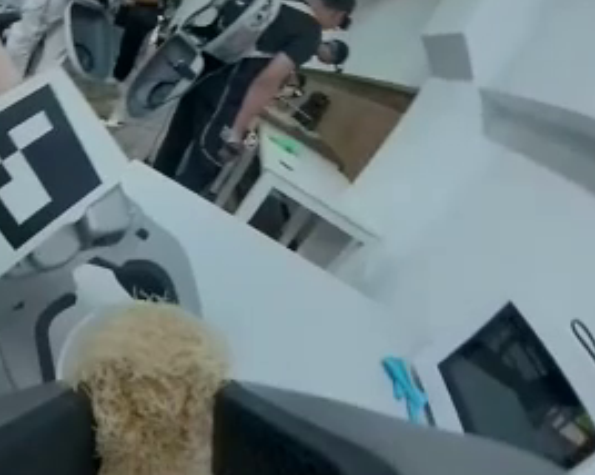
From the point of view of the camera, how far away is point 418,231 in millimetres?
1572

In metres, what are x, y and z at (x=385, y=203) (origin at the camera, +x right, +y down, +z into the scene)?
(0.390, -0.148, 1.571)

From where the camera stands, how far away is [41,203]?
0.11m

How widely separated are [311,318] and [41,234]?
482 millimetres

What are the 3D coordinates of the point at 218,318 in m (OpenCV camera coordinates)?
(-0.091, 0.100, 0.399)

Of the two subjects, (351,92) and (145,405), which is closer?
(145,405)

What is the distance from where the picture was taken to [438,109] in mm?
1517

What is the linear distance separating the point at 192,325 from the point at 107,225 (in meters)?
0.07

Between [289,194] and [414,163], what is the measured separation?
0.63m

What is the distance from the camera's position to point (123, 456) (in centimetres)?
8.5

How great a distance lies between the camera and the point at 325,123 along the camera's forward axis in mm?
3329

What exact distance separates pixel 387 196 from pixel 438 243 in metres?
0.30

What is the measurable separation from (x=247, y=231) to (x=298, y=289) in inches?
5.64

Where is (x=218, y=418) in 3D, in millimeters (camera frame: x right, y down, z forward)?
(-22, 59, 101)

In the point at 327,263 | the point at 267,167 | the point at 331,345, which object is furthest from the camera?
the point at 327,263

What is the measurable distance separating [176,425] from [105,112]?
288.1cm

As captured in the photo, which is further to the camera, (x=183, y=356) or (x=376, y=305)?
(x=376, y=305)

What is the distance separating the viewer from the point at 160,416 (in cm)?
9.4

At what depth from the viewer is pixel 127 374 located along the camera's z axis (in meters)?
0.09

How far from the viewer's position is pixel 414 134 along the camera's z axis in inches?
64.03

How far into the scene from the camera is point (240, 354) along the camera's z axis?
380mm

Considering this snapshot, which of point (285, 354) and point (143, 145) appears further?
point (143, 145)

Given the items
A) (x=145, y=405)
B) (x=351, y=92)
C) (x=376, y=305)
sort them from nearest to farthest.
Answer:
(x=145, y=405)
(x=376, y=305)
(x=351, y=92)
